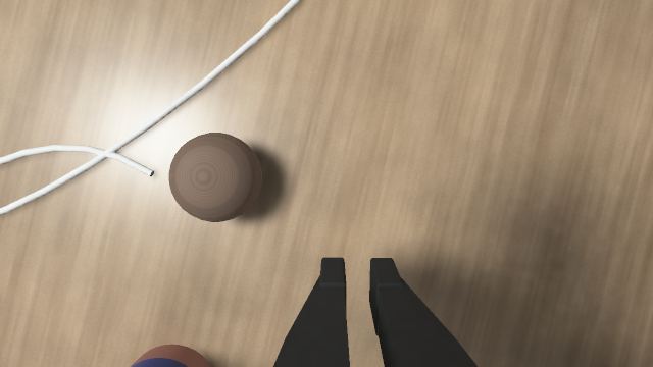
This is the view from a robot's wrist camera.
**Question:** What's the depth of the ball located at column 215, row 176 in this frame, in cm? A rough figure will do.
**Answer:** 15 centimeters

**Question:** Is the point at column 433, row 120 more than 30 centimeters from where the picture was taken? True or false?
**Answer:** False

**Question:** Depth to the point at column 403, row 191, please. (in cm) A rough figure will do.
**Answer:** 19 centimeters

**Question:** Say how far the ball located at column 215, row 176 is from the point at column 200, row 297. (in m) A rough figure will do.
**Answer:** 0.07 meters

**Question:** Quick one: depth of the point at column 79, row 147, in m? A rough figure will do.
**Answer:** 0.19 meters

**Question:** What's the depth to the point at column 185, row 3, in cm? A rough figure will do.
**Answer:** 19 centimeters

